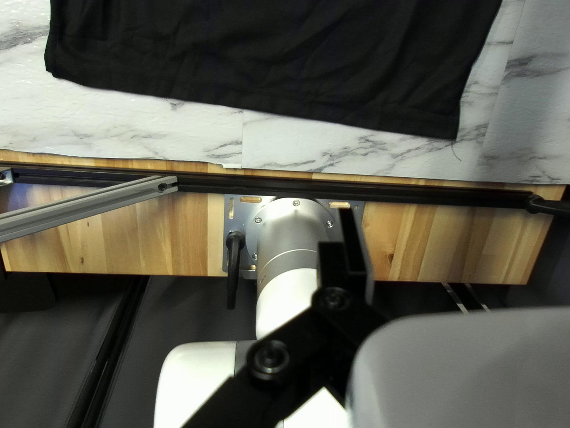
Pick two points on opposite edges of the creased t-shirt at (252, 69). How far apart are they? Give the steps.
True size ≈ 47.1 cm
Opposite edges: (47, 69), (470, 69)
Size in the image = 470 − 47 = 423 px
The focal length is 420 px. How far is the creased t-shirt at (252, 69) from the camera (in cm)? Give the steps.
Distance from the camera = focal length × true size ÷ size in the image = 420 × 47.1 ÷ 423 = 46.8 cm
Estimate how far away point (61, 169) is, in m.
0.501
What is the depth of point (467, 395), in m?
0.066
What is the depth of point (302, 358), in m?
0.096
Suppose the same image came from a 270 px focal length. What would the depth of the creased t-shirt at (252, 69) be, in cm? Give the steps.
Distance from the camera = focal length × true size ÷ size in the image = 270 × 47.1 ÷ 423 = 30.1 cm
